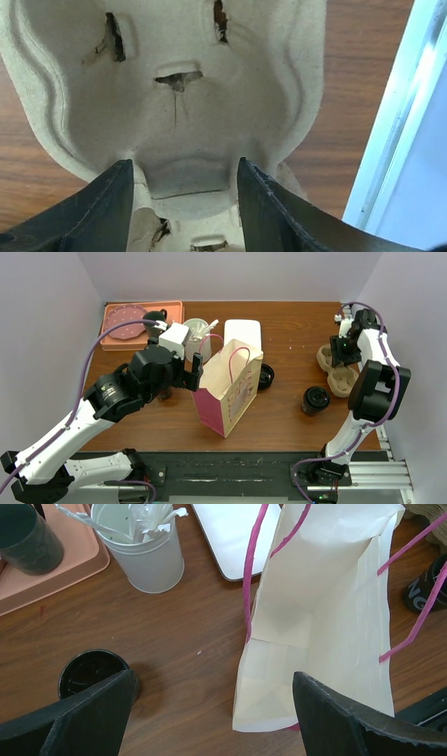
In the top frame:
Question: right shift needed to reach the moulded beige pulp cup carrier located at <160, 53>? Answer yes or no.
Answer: No

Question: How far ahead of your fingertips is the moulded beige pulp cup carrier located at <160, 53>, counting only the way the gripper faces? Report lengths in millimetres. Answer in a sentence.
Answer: The approach depth from the fingertips to the moulded beige pulp cup carrier located at <160, 53> is about 45 mm.

